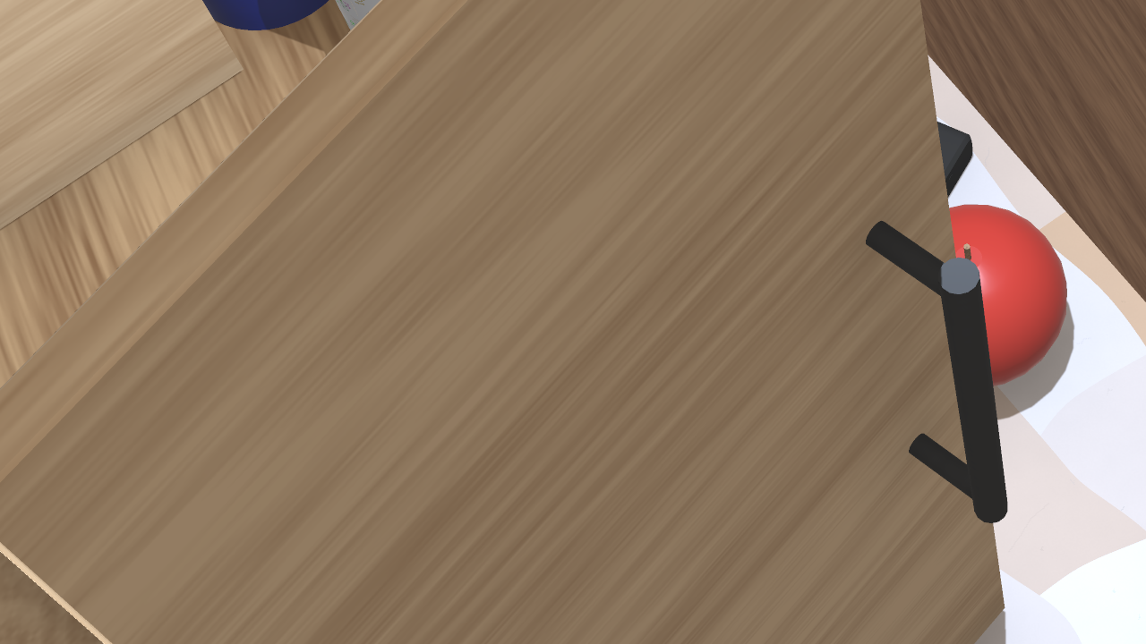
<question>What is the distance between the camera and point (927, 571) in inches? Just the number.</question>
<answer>36.6</answer>
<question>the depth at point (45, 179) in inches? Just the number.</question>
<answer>47.6</answer>
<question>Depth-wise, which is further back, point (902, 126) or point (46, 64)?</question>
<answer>point (46, 64)</answer>
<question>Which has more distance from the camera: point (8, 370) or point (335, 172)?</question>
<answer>point (8, 370)</answer>
